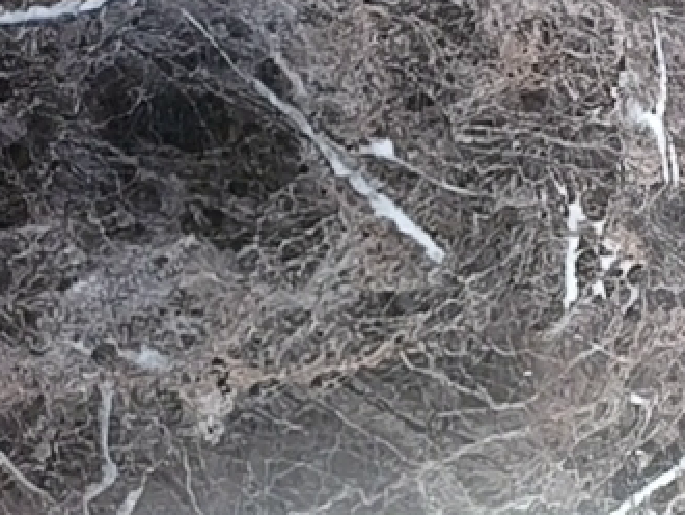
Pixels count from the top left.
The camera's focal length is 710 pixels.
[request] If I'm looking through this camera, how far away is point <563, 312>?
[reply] 25.1 cm
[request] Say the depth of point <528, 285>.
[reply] 24.6 cm
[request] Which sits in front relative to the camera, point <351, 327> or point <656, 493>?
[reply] Point <351, 327>
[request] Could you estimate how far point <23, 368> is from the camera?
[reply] 19.4 cm
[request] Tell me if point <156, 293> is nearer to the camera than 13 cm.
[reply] Nope
